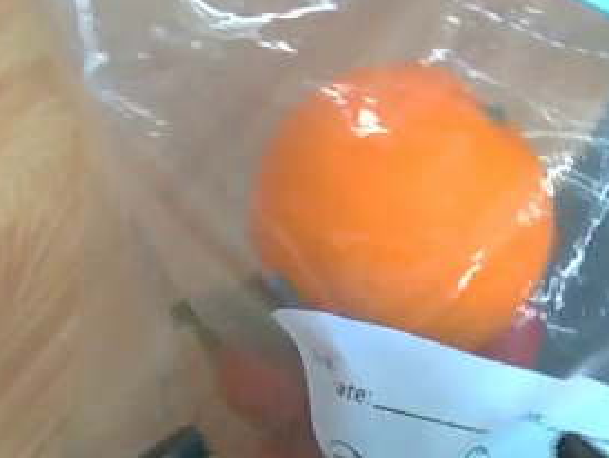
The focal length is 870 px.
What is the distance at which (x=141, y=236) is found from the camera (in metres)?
0.32

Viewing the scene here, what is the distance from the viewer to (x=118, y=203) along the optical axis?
0.32 meters

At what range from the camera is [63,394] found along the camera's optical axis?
297 mm

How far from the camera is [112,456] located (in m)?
0.29

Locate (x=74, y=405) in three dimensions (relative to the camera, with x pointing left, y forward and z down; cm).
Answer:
(7.8, 29.7, 6.0)

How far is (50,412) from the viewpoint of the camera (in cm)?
29.4

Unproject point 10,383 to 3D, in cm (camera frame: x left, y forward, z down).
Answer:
(9.8, 29.5, 5.2)

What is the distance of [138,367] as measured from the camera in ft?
1.00

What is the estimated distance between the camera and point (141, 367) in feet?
1.00

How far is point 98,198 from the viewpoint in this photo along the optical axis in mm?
326

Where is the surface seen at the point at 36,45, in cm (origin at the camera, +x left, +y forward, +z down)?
(9.9, 34.3, -6.7)

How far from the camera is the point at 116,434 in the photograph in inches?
11.64
